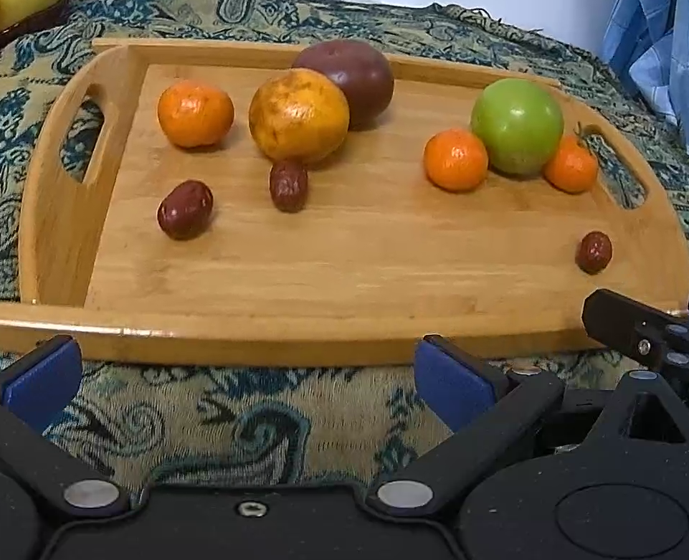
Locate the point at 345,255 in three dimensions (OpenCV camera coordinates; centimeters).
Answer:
(0.0, -1.1, 25.3)

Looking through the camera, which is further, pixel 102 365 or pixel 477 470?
pixel 102 365

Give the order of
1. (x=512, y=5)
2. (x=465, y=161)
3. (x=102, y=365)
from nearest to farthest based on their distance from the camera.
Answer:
(x=102, y=365) < (x=465, y=161) < (x=512, y=5)

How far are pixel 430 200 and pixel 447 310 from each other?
76 millimetres

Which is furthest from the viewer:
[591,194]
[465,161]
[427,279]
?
[591,194]

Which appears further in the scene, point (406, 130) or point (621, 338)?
point (406, 130)

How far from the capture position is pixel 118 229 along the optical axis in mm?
235

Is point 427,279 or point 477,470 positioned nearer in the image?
point 477,470

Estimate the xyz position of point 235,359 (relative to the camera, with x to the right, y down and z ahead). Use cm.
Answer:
(-4.1, 3.1, 20.1)

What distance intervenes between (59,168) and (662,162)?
47.9 cm

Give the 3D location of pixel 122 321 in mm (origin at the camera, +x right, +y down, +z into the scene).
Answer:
(-79, 16, 182)

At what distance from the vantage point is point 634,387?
0.301 feet

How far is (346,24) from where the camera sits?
19.43 inches

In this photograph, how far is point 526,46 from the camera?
1.851ft

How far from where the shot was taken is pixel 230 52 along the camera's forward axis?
350 millimetres

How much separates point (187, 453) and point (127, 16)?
1.355ft

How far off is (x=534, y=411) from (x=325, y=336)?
4.66 inches

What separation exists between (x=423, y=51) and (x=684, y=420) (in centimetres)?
45.6

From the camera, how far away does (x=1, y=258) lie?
21.4cm

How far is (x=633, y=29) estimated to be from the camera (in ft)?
2.20

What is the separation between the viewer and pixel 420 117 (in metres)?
0.35

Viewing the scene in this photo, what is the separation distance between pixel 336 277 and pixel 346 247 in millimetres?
21

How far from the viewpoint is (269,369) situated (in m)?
0.22
